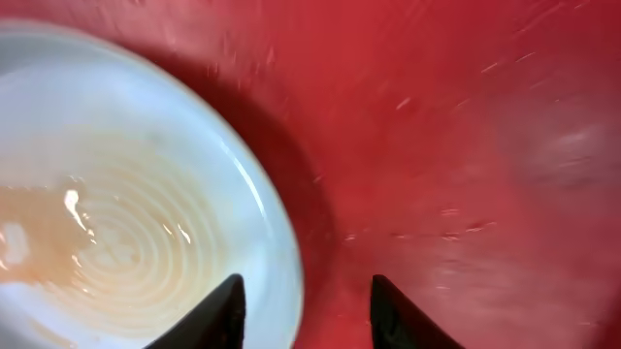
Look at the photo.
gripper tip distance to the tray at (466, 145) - 3.0 inches
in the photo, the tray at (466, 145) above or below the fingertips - above
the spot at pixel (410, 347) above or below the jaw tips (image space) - below
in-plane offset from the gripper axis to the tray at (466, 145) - 2.3 inches right; 1.3 inches up
